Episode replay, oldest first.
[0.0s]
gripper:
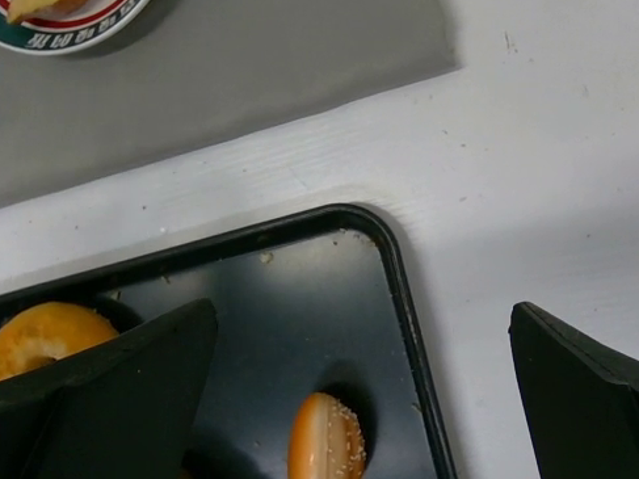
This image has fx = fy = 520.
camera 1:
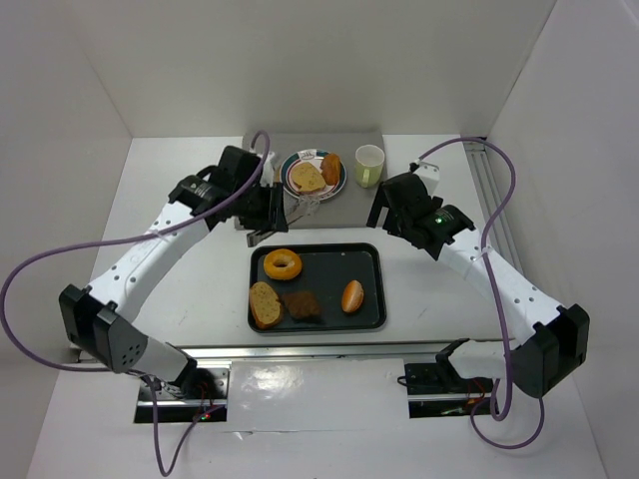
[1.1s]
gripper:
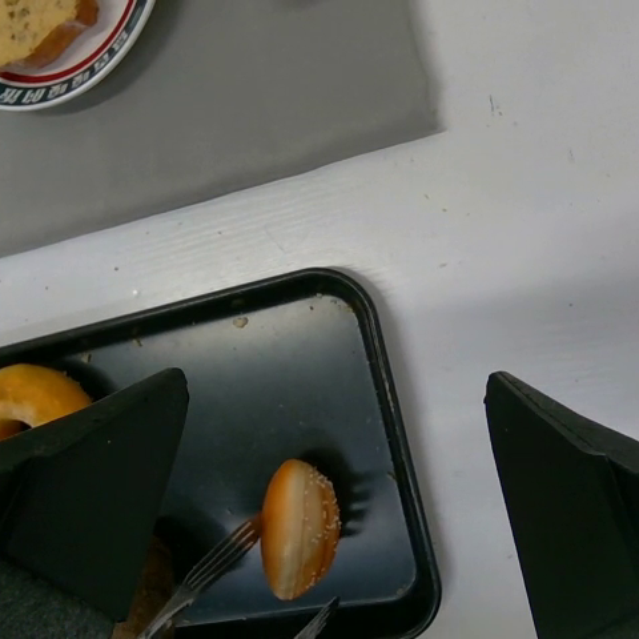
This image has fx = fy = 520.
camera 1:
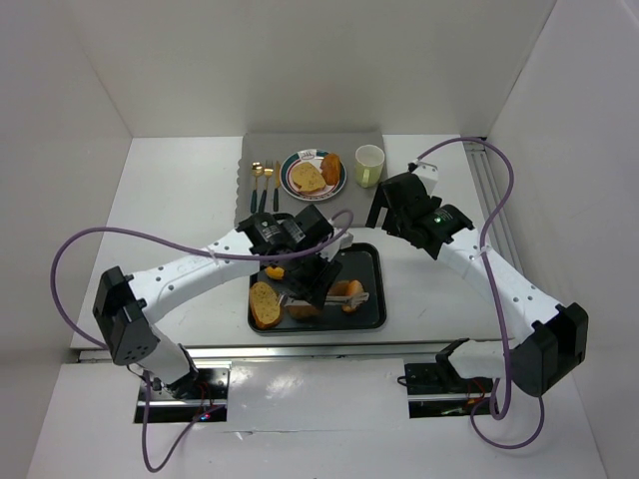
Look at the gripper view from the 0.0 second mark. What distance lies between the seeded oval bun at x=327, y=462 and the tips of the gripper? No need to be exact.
~0.19 m
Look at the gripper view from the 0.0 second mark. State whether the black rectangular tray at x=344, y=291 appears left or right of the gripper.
Left
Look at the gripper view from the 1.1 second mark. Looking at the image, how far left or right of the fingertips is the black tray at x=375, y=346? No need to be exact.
Right by 0.02 m
